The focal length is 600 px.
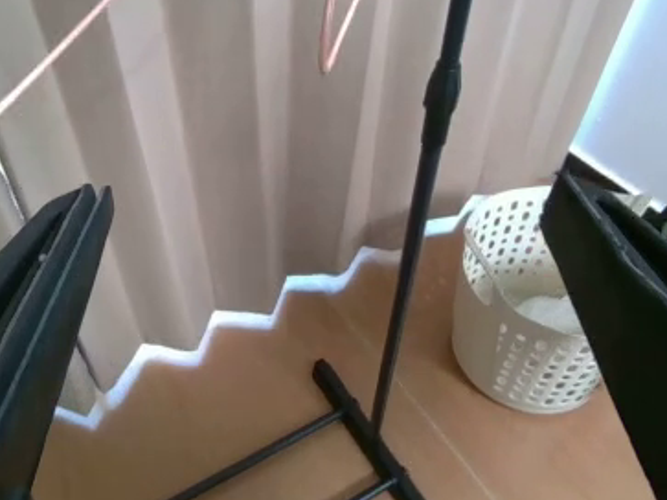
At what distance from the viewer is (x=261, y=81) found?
91.7 cm

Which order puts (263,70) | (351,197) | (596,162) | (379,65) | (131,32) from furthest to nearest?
(596,162)
(351,197)
(379,65)
(263,70)
(131,32)

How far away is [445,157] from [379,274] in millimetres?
330

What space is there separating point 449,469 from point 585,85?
992 mm

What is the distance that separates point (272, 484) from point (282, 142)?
63.3 cm

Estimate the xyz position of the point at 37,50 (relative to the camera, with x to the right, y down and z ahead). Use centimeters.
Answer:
(-37.4, -25.2, 71.5)

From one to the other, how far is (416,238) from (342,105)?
16.57 inches

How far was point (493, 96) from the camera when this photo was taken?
1.333 meters

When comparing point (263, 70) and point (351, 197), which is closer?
point (263, 70)

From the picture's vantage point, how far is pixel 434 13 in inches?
41.79

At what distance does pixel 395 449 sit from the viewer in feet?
3.900

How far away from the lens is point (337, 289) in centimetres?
145.9

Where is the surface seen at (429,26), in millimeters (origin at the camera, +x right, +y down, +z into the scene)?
(169, -403, 1078)

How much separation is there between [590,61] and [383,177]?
60.7 cm

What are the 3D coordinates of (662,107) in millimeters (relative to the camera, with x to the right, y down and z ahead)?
(771, -338, 1462)

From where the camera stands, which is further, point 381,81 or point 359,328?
point 359,328

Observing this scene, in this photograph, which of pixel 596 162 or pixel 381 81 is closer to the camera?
pixel 381 81

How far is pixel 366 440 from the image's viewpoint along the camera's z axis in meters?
1.170

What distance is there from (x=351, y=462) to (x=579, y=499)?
0.419m

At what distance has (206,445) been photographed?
3.819 ft

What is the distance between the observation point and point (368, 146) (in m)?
1.217

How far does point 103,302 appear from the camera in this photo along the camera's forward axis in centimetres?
105.2

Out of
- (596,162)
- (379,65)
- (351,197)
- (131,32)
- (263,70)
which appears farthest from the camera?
(596,162)
